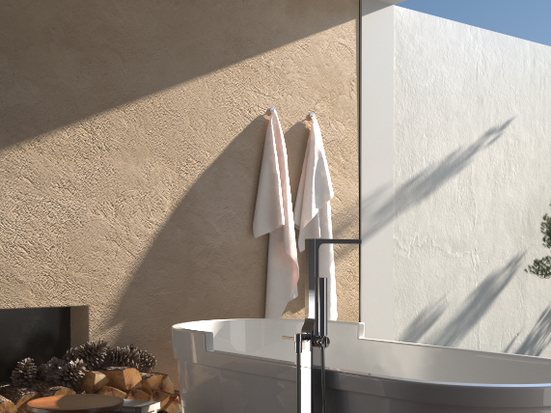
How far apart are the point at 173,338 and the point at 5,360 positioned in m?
1.68

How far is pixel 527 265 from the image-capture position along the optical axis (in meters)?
7.70

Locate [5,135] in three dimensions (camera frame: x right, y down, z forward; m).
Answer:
(-1.50, -0.39, 4.79)

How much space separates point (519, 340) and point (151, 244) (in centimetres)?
386

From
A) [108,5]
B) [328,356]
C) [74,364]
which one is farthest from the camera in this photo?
[108,5]

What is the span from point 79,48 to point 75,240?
1.13 m

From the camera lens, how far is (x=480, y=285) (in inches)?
287

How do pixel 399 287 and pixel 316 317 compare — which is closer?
pixel 316 317

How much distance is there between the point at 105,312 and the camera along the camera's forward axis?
5.11 metres

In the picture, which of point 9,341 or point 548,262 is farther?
point 548,262

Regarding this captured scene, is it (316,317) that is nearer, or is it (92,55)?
(316,317)

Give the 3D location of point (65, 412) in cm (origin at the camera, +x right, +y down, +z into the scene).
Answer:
(-81, 79, 324)

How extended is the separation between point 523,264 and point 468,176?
108 cm

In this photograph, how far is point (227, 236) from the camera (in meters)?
5.68

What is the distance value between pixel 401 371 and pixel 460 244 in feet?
11.7

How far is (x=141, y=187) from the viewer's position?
17.4ft

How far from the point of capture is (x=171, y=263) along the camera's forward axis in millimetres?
5409

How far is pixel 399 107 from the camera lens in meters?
6.75

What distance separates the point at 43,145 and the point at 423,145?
10.5 feet

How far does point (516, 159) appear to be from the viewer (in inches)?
302

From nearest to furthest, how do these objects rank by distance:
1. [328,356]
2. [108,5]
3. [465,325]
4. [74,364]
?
[328,356] < [74,364] < [108,5] < [465,325]

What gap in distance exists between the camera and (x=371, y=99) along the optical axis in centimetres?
656

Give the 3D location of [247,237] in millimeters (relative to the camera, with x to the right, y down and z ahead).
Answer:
(-189, 214, 5786)
